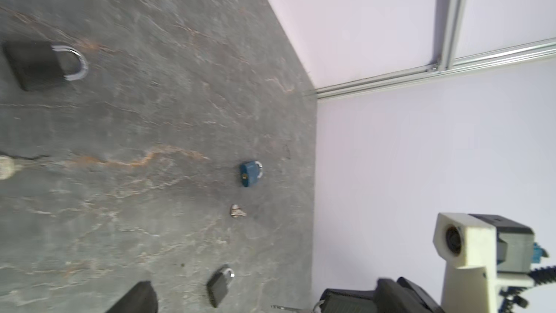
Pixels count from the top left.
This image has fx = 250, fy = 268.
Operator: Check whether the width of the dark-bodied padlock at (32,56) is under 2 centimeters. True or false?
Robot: false
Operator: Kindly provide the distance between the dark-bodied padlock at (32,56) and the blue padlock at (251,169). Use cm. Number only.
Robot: 31.2
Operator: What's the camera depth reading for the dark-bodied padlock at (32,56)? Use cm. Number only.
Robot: 18.5
